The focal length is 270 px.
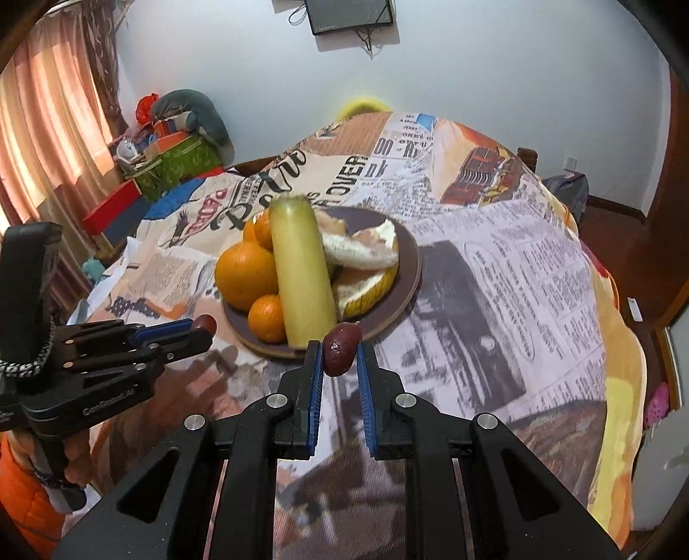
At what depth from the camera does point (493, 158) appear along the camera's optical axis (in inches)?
15.81

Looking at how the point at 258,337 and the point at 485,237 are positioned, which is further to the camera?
the point at 485,237

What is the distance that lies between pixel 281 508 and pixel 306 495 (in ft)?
0.064

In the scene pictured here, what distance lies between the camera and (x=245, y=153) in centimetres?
151.5

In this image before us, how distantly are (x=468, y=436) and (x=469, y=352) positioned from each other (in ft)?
0.413

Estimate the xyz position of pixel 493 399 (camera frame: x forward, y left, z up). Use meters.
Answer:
(0.147, -0.107, -0.077)

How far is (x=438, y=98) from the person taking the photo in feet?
3.396

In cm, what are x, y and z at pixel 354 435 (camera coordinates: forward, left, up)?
(14.9, -1.1, -9.4)

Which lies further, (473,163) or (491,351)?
(473,163)

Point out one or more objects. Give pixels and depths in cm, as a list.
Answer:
- printed cloth [517,280]: 21.1 cm
- dark plate [407,276]: 21.8 cm
- long yellow-green fruit [304,276]: 17.4 cm

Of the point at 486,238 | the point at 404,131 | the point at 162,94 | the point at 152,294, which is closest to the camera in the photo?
the point at 486,238

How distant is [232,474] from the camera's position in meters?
0.048

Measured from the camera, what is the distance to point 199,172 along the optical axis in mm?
1380

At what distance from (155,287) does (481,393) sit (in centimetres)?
36.5

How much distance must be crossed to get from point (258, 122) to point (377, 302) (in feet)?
5.196

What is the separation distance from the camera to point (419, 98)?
3.488ft

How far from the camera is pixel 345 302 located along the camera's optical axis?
0.669 ft

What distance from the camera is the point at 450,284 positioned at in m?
0.215
